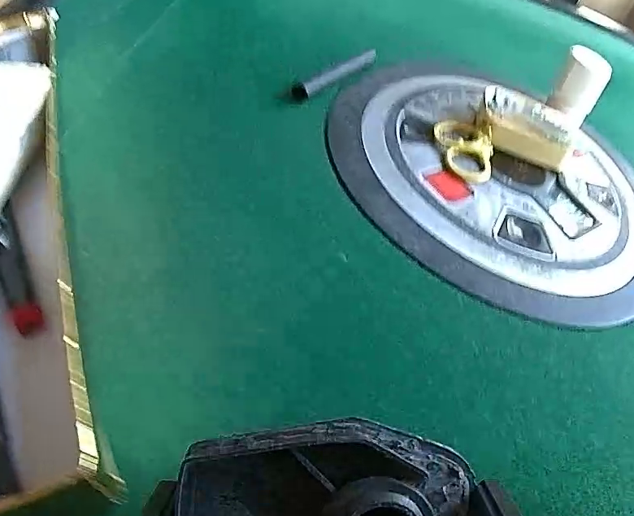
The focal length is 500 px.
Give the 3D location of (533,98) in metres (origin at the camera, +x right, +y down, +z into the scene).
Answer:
(0.166, -0.132, 0.355)

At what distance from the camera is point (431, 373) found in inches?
7.60

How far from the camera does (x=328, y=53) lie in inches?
13.54

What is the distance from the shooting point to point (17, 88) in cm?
19.8

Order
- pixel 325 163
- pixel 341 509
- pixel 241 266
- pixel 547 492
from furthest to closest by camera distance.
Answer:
pixel 325 163
pixel 241 266
pixel 547 492
pixel 341 509

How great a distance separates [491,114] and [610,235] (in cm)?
10.2

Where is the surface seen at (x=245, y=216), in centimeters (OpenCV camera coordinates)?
(-3.3, -2.0, 23.3)

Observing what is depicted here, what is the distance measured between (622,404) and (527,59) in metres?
0.33

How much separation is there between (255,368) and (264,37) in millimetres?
267

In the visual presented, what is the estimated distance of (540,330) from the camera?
0.705 feet

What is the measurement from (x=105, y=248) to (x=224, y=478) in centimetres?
14.9

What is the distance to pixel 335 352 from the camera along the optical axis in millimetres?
194

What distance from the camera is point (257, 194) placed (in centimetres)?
24.3

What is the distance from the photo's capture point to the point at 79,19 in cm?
36.3

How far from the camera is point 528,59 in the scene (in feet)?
1.33

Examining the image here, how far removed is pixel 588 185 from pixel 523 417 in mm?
183

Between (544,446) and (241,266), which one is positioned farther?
(241,266)

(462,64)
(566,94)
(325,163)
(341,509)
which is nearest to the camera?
(341,509)

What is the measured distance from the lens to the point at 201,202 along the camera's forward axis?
0.23 metres

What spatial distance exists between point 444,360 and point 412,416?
0.03 meters

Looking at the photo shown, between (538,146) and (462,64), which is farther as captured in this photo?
(462,64)

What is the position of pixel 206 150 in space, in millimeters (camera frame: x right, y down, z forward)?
(-58, -59, 260)

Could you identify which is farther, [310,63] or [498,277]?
[310,63]
